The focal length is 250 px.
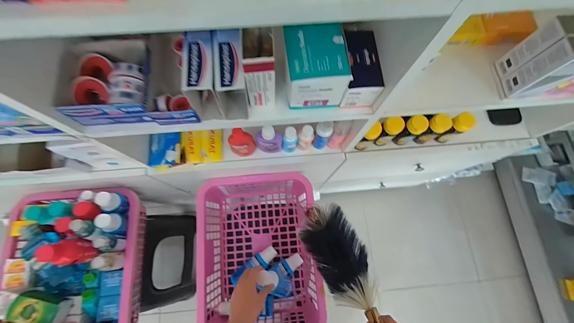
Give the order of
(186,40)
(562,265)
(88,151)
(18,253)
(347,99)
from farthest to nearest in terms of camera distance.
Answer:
(562,265)
(18,253)
(88,151)
(347,99)
(186,40)

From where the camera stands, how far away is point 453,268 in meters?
1.306

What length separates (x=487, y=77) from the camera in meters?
0.461

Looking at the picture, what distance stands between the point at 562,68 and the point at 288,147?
462 millimetres

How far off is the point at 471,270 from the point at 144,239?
1.457 metres

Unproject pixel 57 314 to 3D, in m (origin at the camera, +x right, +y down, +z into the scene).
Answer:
(-0.522, 0.349, 0.572)

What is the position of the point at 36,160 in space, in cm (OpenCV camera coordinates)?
(-55.5, -0.2, 55.8)

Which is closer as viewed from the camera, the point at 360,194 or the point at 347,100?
the point at 347,100

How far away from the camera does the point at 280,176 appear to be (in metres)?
0.694

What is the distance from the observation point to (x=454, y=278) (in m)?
1.297

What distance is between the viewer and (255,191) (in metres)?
0.806

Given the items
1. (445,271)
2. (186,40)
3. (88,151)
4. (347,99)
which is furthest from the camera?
(445,271)

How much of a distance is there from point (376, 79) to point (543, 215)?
1.333 m

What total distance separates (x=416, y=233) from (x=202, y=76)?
150.2 centimetres

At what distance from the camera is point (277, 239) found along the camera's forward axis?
78.3 centimetres

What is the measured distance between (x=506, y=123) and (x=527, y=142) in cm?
6.9

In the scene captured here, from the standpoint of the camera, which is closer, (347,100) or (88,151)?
(347,100)

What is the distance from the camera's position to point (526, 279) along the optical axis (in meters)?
1.139

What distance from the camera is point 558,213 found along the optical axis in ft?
3.729

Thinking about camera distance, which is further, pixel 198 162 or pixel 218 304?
pixel 218 304

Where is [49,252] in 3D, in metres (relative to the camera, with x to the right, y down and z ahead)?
(-0.499, 0.192, 0.529)

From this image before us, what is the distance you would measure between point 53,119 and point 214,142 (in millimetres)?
303

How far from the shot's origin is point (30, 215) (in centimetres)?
61.2
